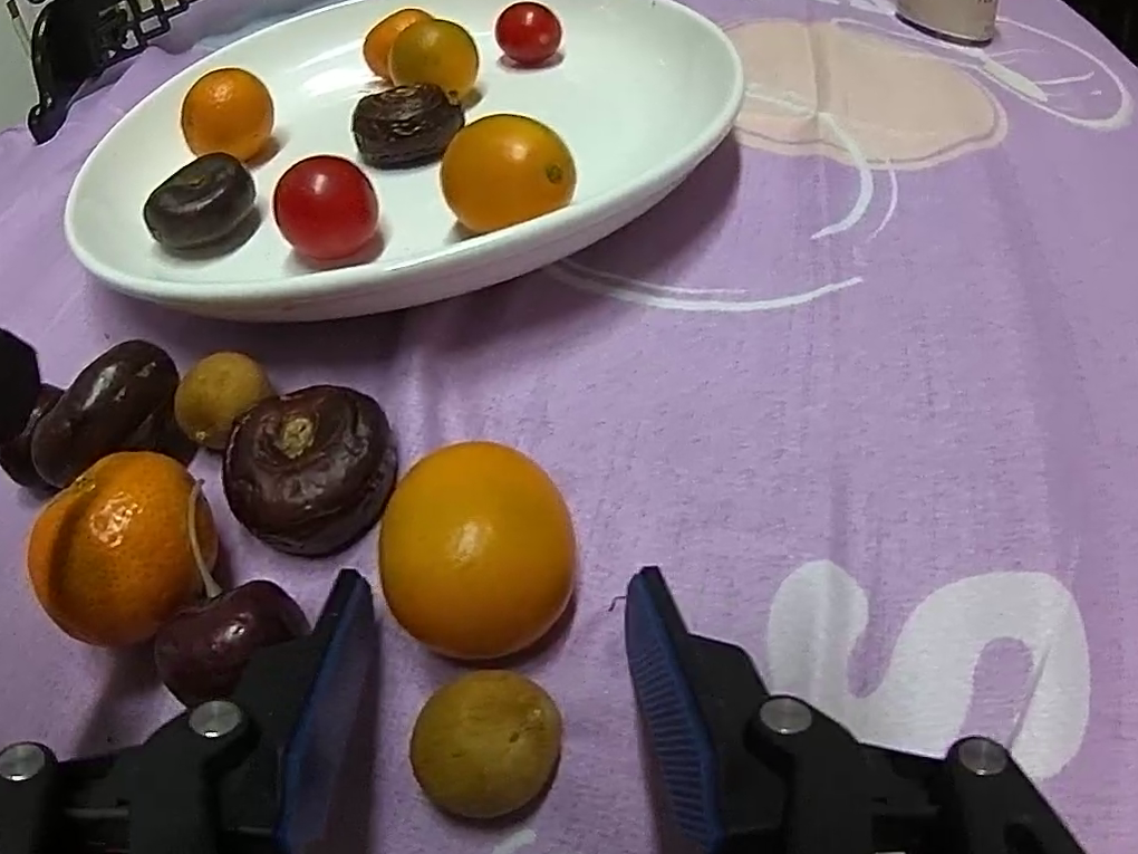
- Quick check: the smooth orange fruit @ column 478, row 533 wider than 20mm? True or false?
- true
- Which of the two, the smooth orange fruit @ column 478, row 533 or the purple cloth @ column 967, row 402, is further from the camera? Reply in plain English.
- Of the smooth orange fruit @ column 478, row 533 and the purple cloth @ column 967, row 402, the one sitting further away is the purple cloth.
